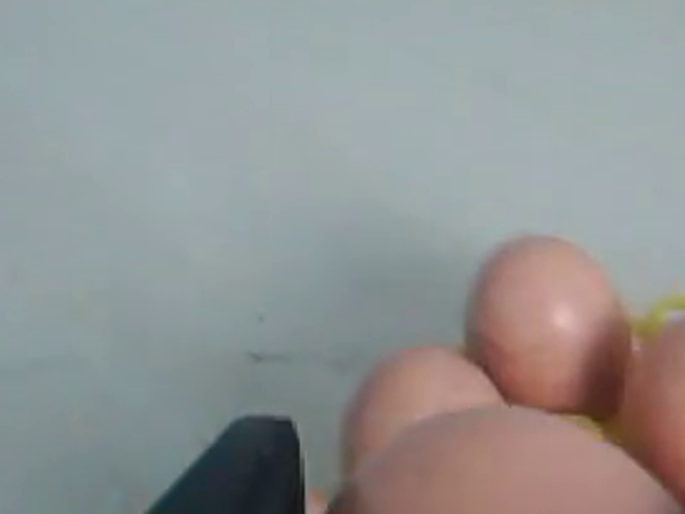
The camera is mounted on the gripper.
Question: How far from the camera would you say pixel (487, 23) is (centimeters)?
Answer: 50.2 cm

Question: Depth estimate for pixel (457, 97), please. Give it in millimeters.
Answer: 473 mm

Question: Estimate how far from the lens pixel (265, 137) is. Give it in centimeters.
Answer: 48.3 cm

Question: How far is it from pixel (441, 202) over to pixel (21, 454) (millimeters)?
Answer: 156 mm

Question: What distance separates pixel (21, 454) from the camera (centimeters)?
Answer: 40.3 cm

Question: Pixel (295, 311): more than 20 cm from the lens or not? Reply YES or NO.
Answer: YES

